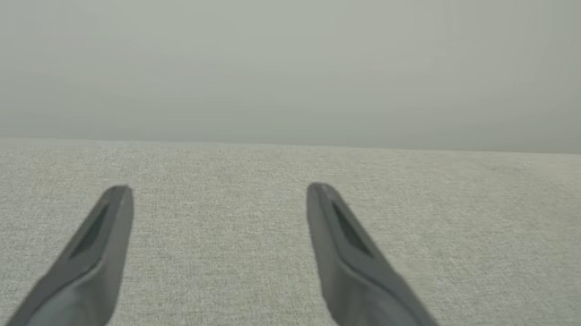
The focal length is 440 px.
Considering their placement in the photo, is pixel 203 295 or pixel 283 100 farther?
pixel 283 100

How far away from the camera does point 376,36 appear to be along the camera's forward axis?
0.613 meters

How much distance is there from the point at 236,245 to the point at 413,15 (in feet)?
1.480

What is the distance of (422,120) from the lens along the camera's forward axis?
0.695m

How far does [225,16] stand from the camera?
0.560 meters

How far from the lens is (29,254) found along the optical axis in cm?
23.9

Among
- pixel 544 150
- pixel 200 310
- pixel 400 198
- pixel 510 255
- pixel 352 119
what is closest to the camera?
pixel 200 310

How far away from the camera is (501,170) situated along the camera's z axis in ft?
1.538

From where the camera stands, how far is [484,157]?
0.496 m

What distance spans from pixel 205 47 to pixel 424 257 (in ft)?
1.298

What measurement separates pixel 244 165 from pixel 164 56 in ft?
0.881

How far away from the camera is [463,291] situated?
29.0cm

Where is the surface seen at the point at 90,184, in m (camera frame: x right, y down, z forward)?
(-0.152, 0.017, 0.312)

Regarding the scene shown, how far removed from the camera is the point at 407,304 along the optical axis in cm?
7.9

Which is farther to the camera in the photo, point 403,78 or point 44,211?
point 403,78

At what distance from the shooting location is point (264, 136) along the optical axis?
2.166 feet

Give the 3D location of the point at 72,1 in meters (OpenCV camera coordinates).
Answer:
(-0.271, -0.206, 0.510)

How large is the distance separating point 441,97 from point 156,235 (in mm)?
522

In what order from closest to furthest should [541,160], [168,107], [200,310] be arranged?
[200,310] → [541,160] → [168,107]

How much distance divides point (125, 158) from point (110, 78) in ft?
0.855

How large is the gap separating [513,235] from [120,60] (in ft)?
1.574

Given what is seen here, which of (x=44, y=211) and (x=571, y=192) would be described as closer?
(x=44, y=211)

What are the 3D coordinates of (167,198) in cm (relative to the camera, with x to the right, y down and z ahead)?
(-9.1, 2.6, 31.5)
